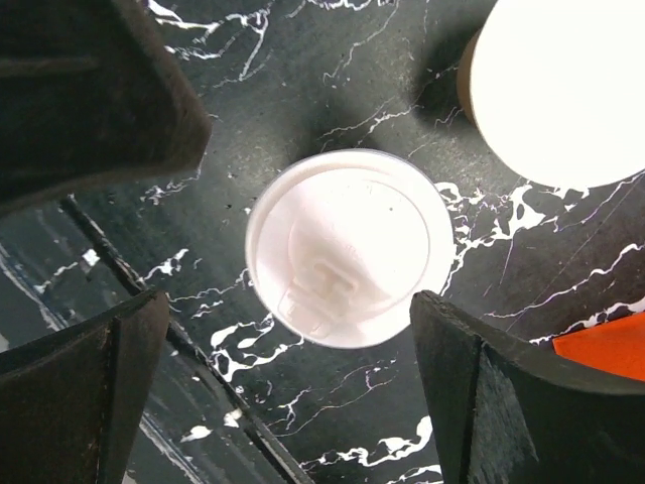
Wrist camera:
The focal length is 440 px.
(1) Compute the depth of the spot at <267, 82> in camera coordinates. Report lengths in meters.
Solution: About 0.259 m from the camera.
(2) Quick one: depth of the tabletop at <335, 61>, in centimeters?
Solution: I'd estimate 25.3 cm.
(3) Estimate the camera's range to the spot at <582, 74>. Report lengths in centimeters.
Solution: Close to 16.2 cm.
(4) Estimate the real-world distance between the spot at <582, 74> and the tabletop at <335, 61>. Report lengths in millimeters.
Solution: Approximately 133 mm.
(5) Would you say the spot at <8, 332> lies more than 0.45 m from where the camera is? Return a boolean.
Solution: False
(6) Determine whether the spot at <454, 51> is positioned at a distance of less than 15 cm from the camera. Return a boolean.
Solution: False
